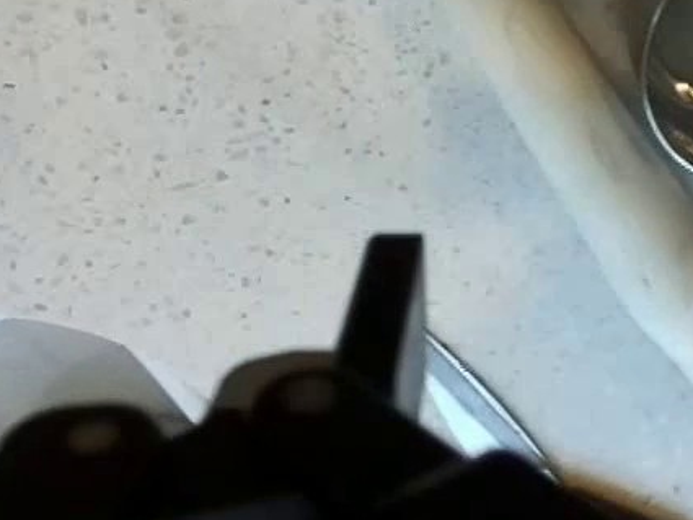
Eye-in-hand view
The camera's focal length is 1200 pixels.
Work out how much farther the blade at x=483, y=408 lies from the camera than the wooden pestle at x=594, y=167 does. Report lengths in m.
Answer: about 0.094 m
Depth check: is the surface at x=26, y=320 in front of the surface at x=690, y=0 from the camera's point of view?
Answer: no
If I'm looking through this camera, how far away is the surface at x=318, y=83, in m?
Answer: about 0.395 m
From the blade at x=483, y=408, how far is the surface at x=318, y=83, in m?
Answer: about 0.147 m
